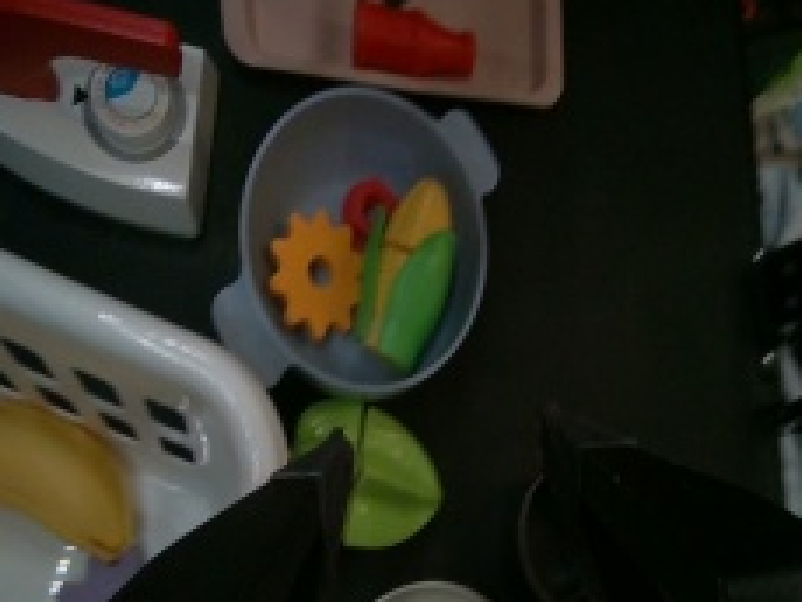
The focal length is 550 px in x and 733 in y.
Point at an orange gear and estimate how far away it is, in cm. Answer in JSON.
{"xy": [316, 274], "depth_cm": 28.5}
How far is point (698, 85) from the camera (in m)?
0.39
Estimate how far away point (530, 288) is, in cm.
32.5
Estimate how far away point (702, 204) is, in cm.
36.8
